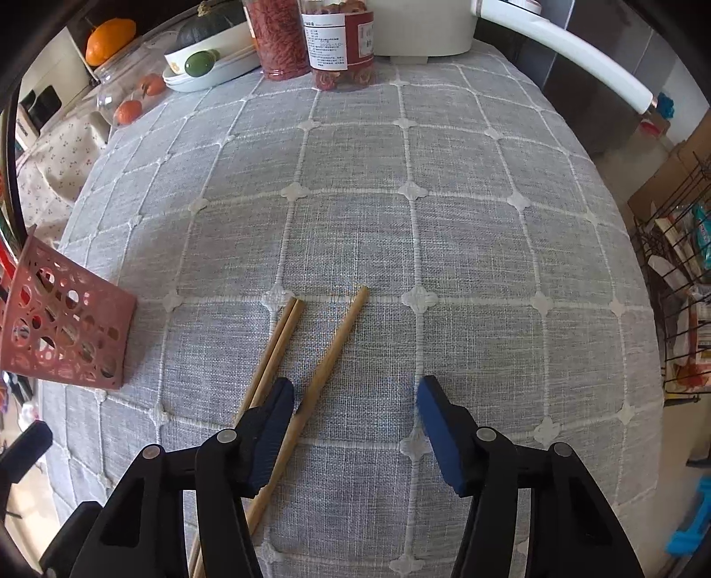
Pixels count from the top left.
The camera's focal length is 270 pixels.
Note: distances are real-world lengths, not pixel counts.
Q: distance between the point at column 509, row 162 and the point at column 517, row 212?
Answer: 1.9 inches.
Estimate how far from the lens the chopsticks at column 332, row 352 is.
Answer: 5.0 inches.
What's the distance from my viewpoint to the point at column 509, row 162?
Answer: 6.1 inches.
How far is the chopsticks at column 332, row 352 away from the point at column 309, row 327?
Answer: 0.7 inches.
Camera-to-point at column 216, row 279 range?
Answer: 5.6 inches.
